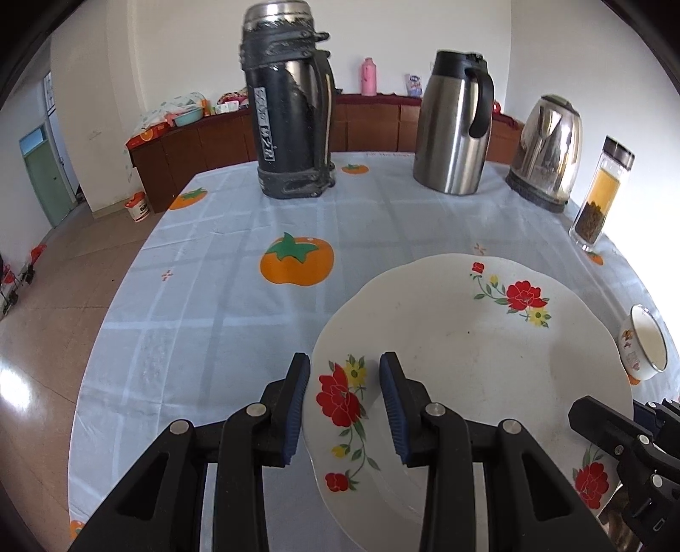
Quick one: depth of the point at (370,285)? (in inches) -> Approximately 5.4 inches.
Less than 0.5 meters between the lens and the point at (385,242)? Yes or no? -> Yes.
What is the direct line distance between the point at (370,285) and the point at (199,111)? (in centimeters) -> Approximately 251.8 centimeters.
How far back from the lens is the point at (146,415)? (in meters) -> Approximately 0.173 meters.
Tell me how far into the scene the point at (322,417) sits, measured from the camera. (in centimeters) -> Approximately 9.2 centimeters.
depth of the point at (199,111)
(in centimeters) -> Approximately 162.0 centimeters.
